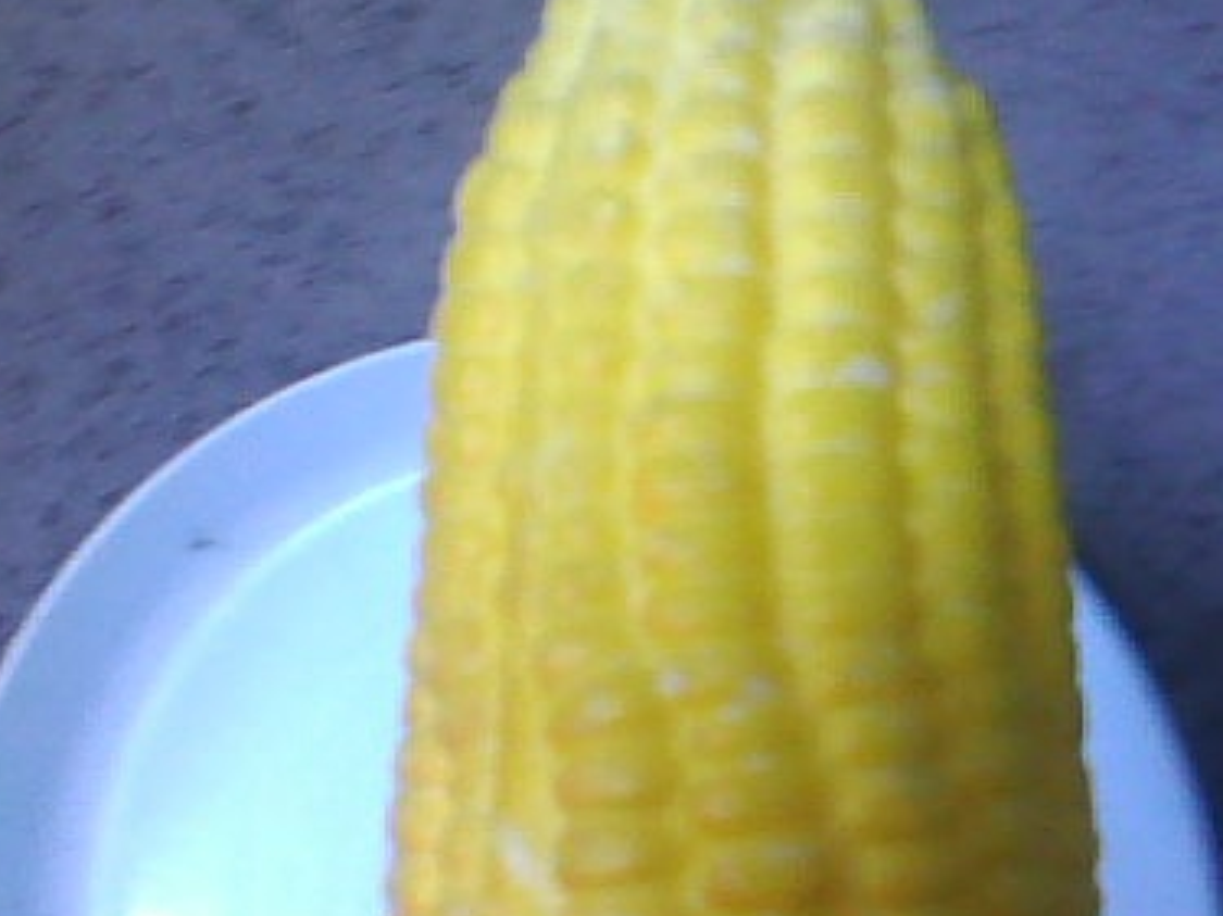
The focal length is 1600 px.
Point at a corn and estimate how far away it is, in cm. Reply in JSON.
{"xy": [751, 767], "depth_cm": 8.1}
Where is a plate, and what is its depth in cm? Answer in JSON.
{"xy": [145, 832], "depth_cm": 25.2}
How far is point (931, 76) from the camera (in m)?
0.099
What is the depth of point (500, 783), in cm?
8.6
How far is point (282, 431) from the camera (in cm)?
25.0
